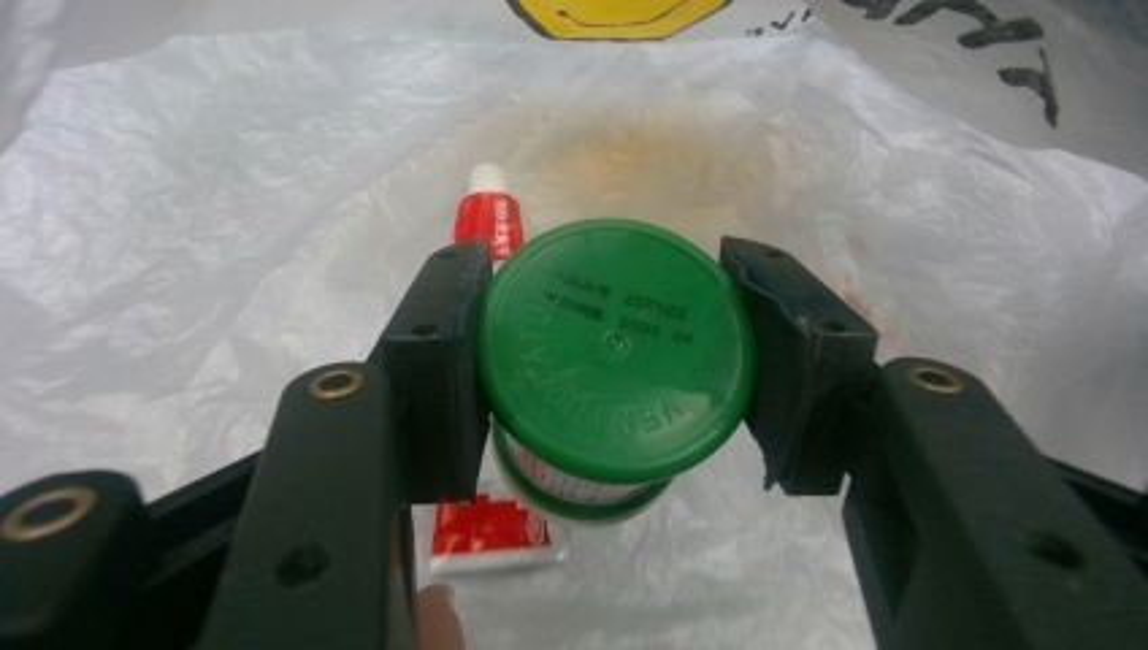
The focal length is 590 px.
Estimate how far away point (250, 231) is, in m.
0.19
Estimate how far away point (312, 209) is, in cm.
20.0
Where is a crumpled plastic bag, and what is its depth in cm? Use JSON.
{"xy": [204, 245], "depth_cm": 18.6}
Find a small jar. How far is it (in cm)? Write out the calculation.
Position in the image: (615, 356)
Edges: (563, 225), (666, 481)
Span in the image = sqrt((666 - 563)^2 + (481 - 225)^2) = 276 px
True span ≈ 3.6 cm
Depth = focal length * true span / span in the image = 590 * 3.6 / 276 = 7.7 cm
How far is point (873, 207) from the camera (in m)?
0.24
